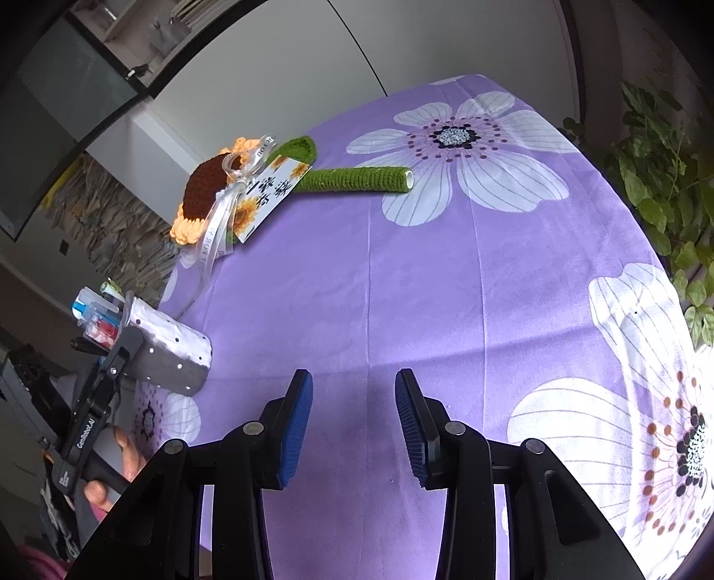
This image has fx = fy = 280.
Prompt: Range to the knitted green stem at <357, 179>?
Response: 22.6 centimeters

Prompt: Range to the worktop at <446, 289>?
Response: 15.8 centimeters

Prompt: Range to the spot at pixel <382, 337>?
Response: 16.3 centimeters

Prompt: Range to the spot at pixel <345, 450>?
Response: 14.0 centimeters

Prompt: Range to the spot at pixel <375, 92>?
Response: 49.4 centimeters

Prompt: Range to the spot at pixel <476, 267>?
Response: 15.5 centimeters

